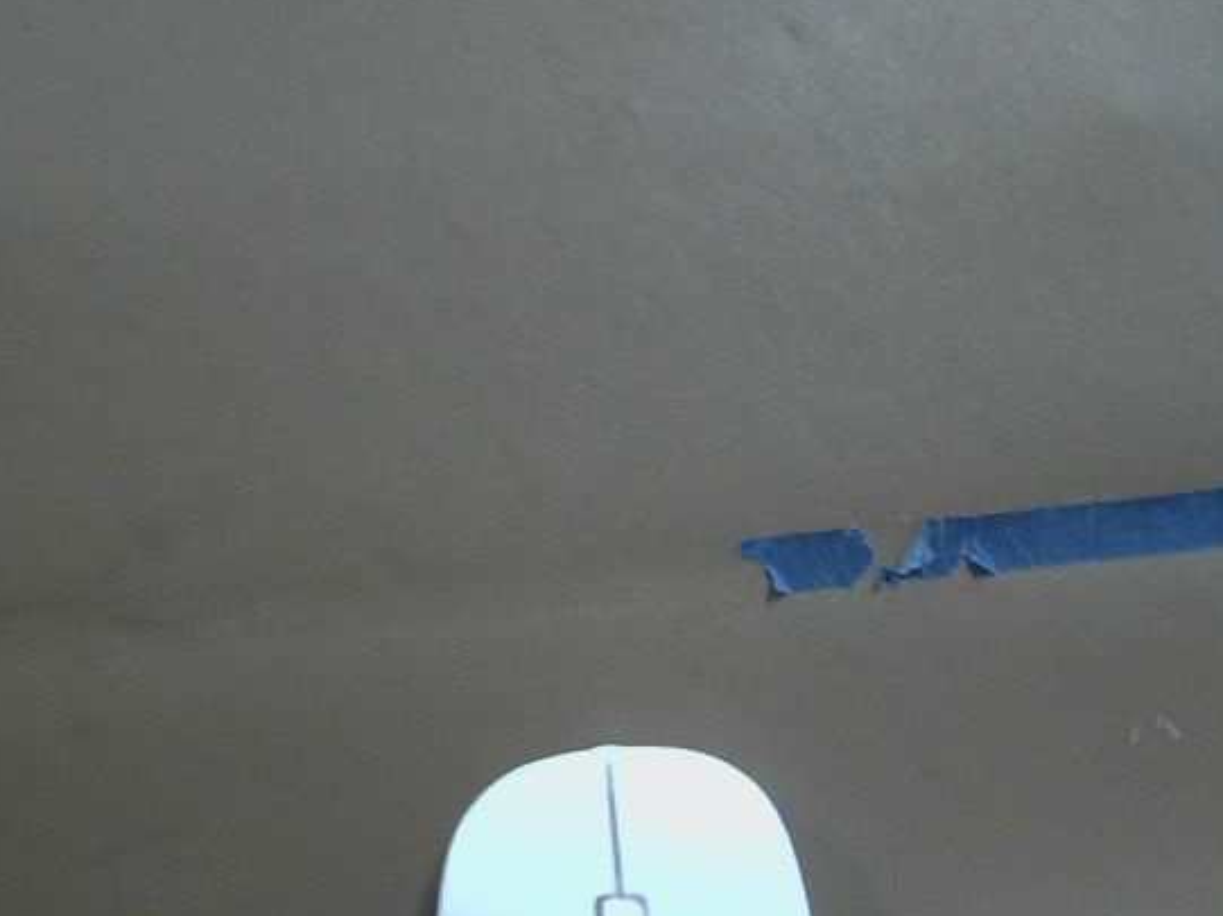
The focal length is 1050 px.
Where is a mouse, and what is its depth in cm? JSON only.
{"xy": [622, 894], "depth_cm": 16.5}
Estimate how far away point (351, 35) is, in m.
0.183
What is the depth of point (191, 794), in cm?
17.6
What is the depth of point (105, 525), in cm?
17.9
